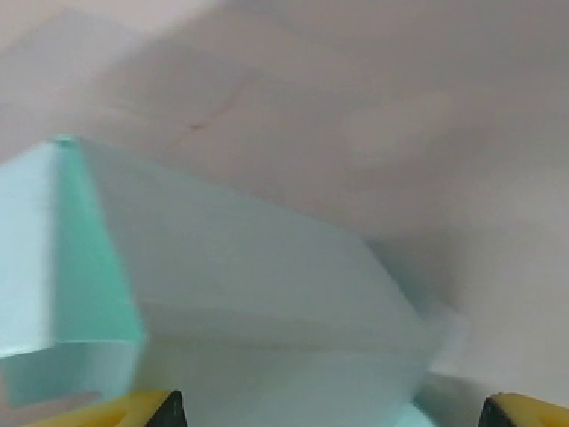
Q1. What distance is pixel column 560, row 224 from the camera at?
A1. 146 mm.

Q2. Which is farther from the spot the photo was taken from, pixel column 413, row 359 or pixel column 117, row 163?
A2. Pixel column 413, row 359.

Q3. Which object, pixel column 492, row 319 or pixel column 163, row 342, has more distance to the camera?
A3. Pixel column 492, row 319.

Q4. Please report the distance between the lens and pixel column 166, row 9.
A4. 291 mm.

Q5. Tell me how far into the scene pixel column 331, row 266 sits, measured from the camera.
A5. 156 mm.

